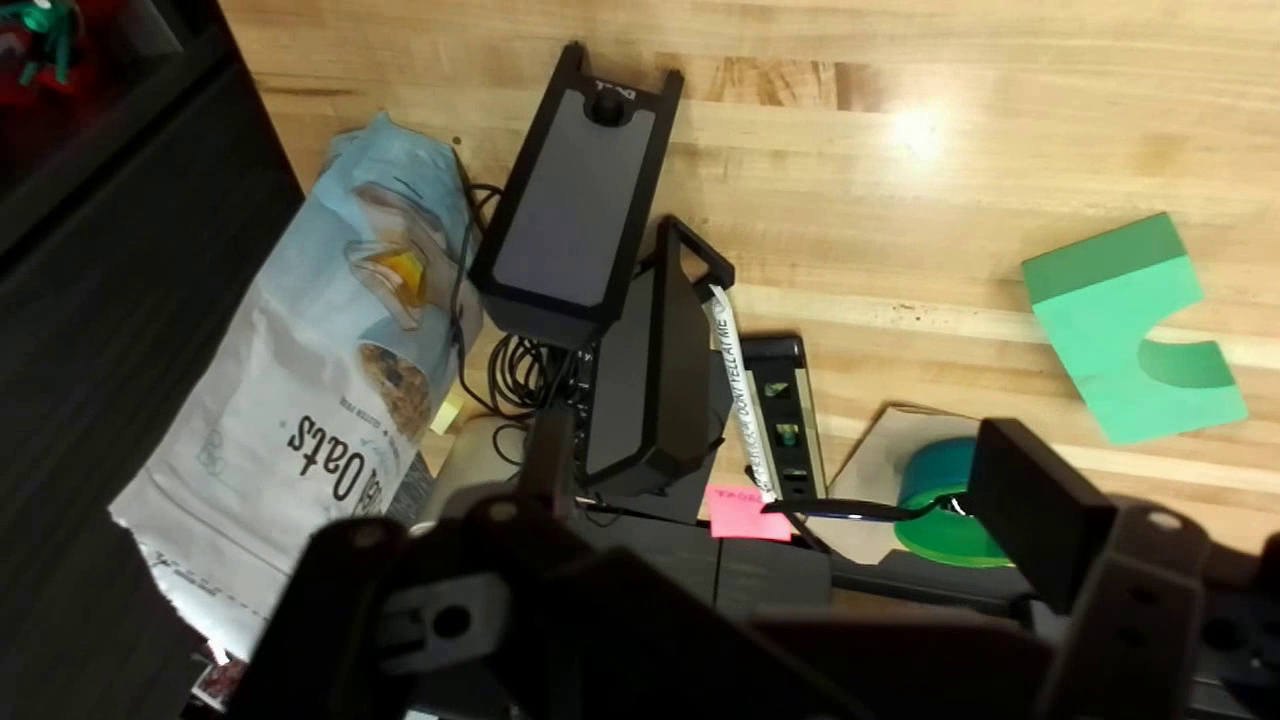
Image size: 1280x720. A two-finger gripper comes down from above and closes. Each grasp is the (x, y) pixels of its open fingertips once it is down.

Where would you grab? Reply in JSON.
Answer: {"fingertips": [[469, 256], [648, 282]]}

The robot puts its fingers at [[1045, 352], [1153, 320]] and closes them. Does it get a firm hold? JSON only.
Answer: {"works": true}

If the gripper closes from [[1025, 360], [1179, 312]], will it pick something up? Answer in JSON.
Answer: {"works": true}

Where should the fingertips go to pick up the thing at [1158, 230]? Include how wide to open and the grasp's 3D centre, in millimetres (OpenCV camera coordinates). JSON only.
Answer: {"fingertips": [[1043, 366], [1168, 328]], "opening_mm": 71, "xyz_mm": [291, -7, 463]}

